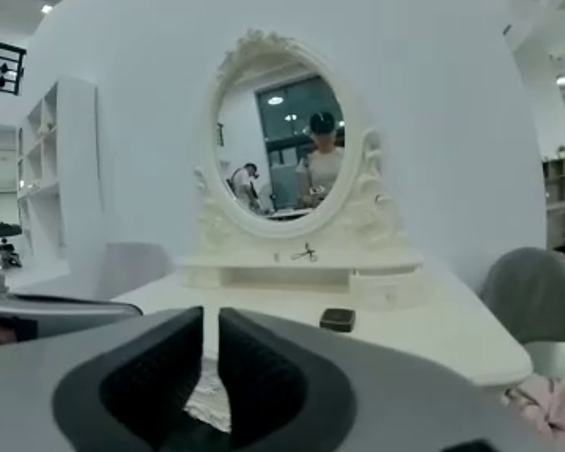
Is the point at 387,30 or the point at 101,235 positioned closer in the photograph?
the point at 387,30

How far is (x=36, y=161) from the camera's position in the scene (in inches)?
42.90

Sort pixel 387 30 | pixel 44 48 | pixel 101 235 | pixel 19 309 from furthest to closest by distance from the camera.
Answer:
pixel 44 48
pixel 101 235
pixel 387 30
pixel 19 309

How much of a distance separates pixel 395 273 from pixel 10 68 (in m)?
4.83

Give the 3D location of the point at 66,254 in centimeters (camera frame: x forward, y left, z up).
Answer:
(90.0, 107.9, -19.2)

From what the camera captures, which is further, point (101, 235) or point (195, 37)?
point (101, 235)

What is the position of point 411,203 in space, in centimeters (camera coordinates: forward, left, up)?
(67.8, -36.8, 5.4)

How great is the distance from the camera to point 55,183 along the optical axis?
34.81 inches

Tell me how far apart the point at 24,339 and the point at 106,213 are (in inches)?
53.85

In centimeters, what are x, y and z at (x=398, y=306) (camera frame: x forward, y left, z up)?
(52.6, -25.8, -17.6)

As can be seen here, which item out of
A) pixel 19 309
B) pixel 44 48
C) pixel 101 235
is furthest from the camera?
pixel 44 48

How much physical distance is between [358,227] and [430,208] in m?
0.21

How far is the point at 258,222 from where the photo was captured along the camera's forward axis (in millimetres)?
786

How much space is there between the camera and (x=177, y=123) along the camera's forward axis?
0.89 metres

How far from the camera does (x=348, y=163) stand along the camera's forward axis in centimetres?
68.1

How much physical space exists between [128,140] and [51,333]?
1.24 meters

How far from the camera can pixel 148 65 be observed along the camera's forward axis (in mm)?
893

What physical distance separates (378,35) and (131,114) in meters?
1.16

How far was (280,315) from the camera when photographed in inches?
22.33

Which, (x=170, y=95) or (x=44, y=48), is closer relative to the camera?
(x=170, y=95)

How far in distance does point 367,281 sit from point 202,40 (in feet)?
3.49

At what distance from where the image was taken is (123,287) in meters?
1.00

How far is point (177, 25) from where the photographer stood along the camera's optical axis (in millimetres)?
809
